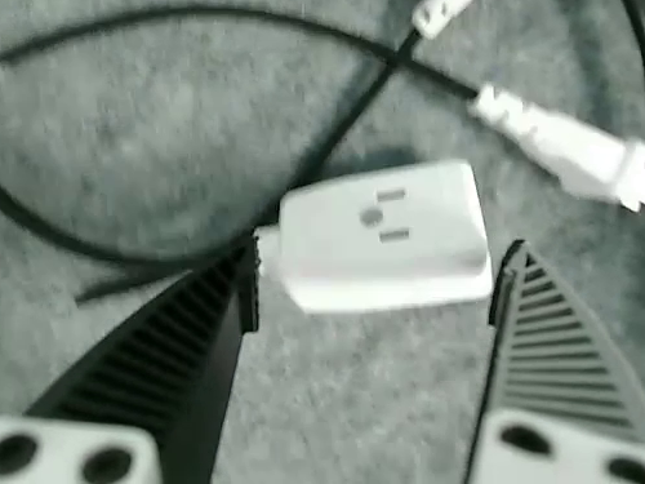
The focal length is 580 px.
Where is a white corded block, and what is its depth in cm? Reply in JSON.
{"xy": [383, 239], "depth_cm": 13.7}
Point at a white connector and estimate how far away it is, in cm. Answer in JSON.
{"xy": [597, 167], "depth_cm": 13.4}
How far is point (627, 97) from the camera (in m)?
0.145
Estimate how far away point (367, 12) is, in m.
0.145
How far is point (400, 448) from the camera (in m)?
0.181
